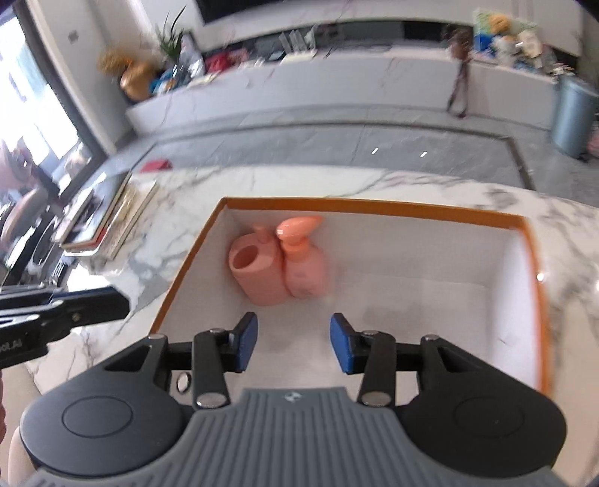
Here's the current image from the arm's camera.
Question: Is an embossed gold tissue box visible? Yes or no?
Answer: no

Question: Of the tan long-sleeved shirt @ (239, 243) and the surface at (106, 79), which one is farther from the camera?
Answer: I don't see any tan long-sleeved shirt in this image.

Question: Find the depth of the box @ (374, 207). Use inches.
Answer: Close to 9.2 inches.

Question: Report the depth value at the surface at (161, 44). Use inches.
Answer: Close to 57.0 inches.

